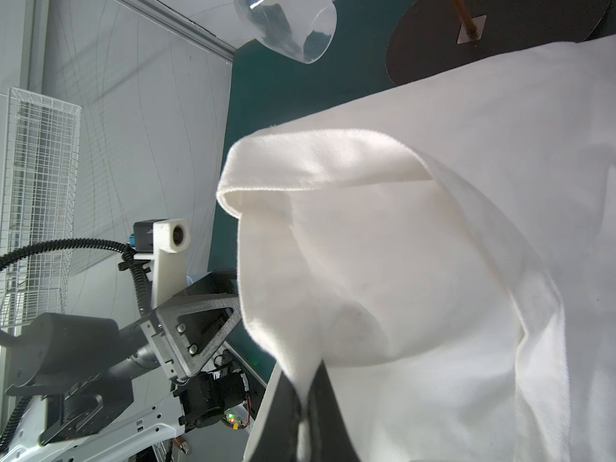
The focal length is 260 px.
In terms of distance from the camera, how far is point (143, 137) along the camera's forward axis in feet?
2.059

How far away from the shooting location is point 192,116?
0.693m

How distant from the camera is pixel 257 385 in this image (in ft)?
1.793

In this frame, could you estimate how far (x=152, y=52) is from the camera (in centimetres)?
60.1

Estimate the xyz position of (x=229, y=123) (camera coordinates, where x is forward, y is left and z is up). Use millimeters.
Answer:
(713, 222, 282)

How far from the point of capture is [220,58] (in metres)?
0.706

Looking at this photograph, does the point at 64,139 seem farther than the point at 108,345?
Yes

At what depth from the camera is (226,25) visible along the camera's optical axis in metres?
0.627

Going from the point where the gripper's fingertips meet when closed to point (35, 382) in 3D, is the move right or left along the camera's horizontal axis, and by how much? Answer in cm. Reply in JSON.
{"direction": "left", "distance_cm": 23.3}

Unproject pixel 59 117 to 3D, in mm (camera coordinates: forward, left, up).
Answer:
(467, 480, 204)

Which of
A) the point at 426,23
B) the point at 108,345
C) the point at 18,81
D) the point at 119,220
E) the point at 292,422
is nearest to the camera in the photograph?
the point at 292,422

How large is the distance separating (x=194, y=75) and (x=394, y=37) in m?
0.538

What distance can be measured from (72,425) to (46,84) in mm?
602

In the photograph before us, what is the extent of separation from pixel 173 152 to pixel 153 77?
0.169 metres

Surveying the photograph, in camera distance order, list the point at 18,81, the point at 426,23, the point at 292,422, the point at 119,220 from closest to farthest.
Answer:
the point at 292,422 → the point at 426,23 → the point at 18,81 → the point at 119,220

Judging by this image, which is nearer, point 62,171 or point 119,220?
point 62,171

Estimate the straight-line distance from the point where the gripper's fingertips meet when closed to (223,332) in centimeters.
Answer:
15.8

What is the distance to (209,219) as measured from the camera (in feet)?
2.565

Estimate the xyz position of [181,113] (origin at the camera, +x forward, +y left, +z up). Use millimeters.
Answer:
(674, 340, 295)

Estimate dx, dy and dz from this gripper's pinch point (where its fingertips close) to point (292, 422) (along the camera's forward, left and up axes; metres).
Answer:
(-0.029, 0.003, 0.005)

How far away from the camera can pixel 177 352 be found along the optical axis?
0.680ft

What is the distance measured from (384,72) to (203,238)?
24.86 inches

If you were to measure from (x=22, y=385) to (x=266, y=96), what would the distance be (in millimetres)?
596

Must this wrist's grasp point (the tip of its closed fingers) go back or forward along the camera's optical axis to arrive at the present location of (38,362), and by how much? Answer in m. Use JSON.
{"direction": "forward", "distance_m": 0.111}

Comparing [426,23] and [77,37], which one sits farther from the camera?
[77,37]

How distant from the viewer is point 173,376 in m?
0.212

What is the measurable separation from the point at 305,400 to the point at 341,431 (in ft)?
0.045
